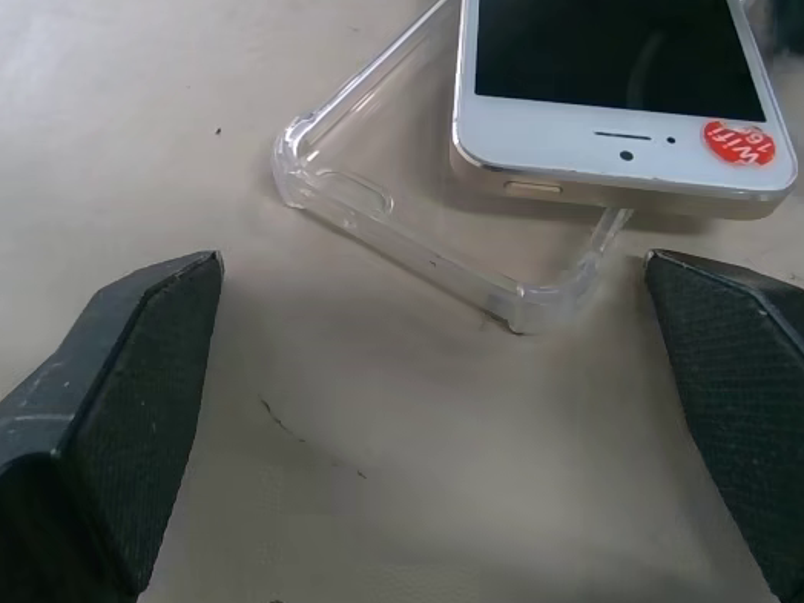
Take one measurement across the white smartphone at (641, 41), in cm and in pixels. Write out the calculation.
Physical size ≈ 5.5 cm
Opposite edges: (461, 28), (758, 51)
Size in the image = √((758 − 461)² + (51 − 28)²) = 298 px
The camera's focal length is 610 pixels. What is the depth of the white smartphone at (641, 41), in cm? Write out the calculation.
Depth = focal length × physical size ÷ size in the image = 610 × 5.5 ÷ 298 = 11.3 cm
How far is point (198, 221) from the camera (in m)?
0.110
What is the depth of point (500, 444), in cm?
8.9
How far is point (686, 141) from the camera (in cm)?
10.0
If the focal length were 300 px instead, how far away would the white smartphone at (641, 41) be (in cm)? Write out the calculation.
Depth = focal length × physical size ÷ size in the image = 300 × 5.5 ÷ 298 = 5.5 cm
